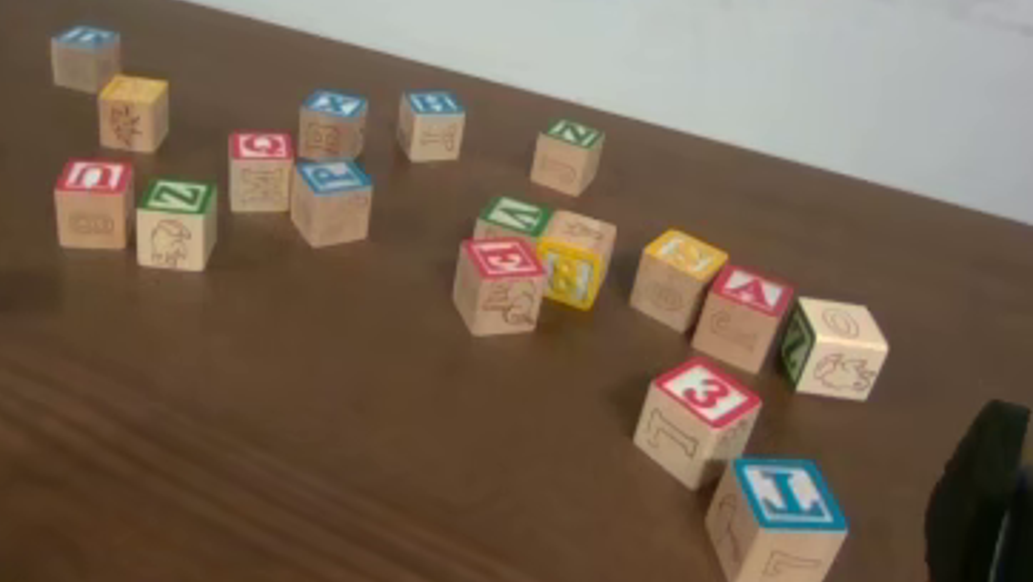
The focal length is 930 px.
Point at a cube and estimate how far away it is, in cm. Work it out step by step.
Pixel: (774, 523)
Edges: (706, 524), (846, 524)
Size in the image = 846 - 706 = 140 px
True size ~ 4.4 cm
Distance = focal length * true size / size in the image = 930 * 4.4 / 140 = 29.2 cm
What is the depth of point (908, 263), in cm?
49.7
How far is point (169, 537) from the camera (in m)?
0.295
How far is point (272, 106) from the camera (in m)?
0.579
